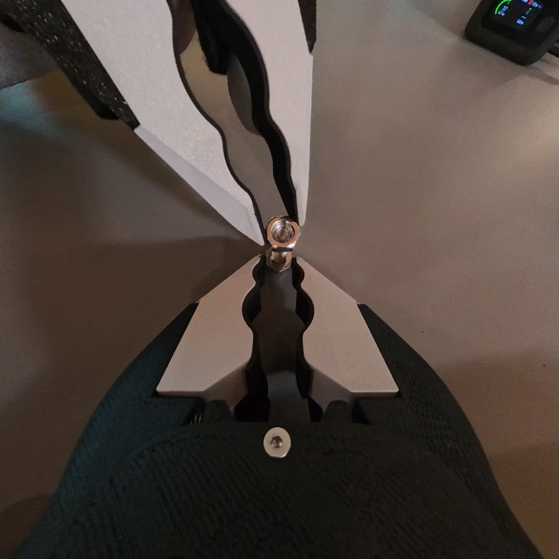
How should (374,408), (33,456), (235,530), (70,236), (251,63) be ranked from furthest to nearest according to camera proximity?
(70,236)
(33,456)
(251,63)
(374,408)
(235,530)

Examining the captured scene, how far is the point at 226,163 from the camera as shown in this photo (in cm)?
8.6

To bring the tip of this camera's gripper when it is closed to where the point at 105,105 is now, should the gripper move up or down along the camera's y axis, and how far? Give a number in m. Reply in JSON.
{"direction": "up", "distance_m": 0.043}

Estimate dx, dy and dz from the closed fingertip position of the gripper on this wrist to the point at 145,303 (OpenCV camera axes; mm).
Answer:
(-83, 28, -8)

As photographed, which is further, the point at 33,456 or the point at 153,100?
the point at 33,456

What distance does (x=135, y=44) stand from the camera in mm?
65

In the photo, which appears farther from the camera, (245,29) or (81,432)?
(81,432)

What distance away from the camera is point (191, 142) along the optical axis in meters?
0.080

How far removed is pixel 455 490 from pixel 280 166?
0.359 feet

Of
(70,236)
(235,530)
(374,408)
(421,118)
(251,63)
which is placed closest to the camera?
(235,530)

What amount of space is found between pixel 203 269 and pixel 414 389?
129mm

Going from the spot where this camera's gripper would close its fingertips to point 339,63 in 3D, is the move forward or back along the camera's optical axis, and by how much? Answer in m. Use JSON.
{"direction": "forward", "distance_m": 0.064}

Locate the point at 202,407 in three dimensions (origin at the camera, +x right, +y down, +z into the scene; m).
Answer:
(-0.021, 0.035, 0.063)

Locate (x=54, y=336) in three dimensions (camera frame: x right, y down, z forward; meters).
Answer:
(-0.131, 0.033, 0.136)

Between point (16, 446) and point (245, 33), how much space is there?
21.0 centimetres

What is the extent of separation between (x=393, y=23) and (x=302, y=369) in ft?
1.151

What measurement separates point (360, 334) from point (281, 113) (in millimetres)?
86

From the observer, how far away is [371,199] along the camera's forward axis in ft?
0.575

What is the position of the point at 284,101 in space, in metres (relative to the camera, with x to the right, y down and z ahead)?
(0.002, -0.065, 0.086)

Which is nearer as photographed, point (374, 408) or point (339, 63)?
point (374, 408)

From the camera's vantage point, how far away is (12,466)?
0.117m

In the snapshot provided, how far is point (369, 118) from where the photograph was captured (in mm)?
199

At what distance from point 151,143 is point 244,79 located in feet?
0.176

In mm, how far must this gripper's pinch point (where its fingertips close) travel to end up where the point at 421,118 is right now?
182

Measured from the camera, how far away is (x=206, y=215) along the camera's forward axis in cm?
16.5

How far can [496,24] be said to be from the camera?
21.5 centimetres

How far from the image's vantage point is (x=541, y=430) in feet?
0.441
